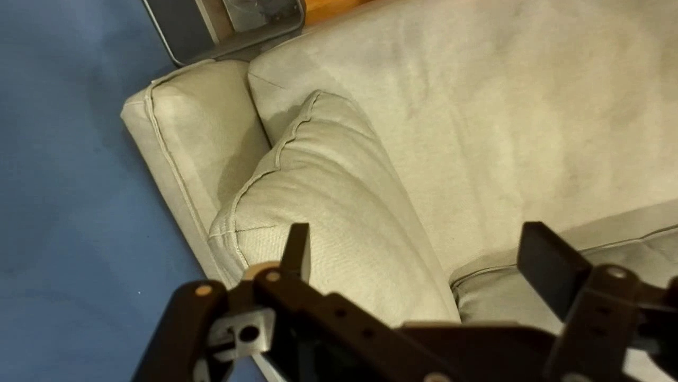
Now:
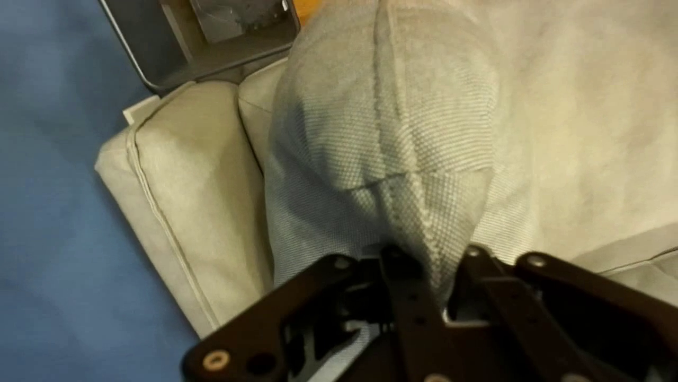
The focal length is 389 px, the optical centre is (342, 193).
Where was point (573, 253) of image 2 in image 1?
[560, 226]
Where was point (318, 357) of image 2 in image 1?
on the gripper
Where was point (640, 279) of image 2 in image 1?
[626, 255]
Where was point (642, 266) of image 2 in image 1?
[632, 243]
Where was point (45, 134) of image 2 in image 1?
[85, 90]
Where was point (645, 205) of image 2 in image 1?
[633, 182]
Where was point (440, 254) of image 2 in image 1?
moved
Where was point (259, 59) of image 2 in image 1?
[268, 40]
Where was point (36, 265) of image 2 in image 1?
[73, 186]
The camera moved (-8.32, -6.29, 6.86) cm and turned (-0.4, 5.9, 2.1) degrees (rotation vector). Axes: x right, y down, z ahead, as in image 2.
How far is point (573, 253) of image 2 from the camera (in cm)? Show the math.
In image 1: (560, 226)
Lens distortion: small
Without the rotation = (560, 226) rotated by (0.4, -5.9, -2.1) degrees = (511, 215)
Shift in x = 511 - 573 = -62 px
Pixels from centre = 511 - 342 = 169 px
Depth = (focal length * move right - pixels from centre * move ahead) / shift = (389 * (-8.32) - 169 * 6.86) / (-62) = (-3236.48 - 1159.34) / (-62) = -4395.82 / (-62) = 70.9 cm
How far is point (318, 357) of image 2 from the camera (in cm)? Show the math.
In image 1: it moves with the camera, so can't triangulate
Depth by eye: about 11.1 cm
